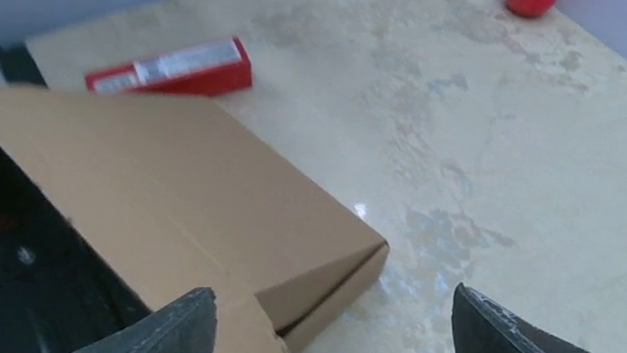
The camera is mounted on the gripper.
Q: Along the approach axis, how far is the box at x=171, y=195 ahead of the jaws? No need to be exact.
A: 7 inches
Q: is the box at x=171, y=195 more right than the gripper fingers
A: No
